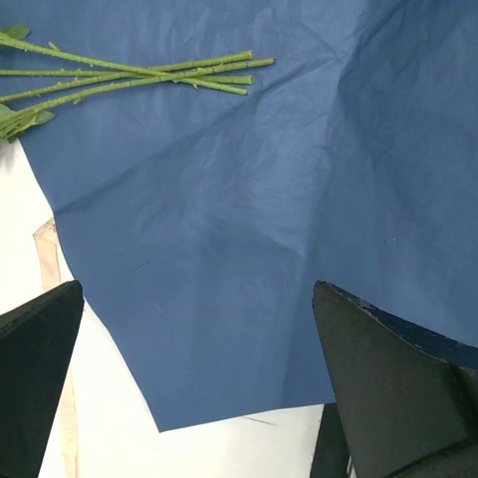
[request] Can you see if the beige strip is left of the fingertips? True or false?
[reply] true
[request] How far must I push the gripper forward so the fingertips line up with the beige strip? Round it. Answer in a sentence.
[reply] It's 20 cm.
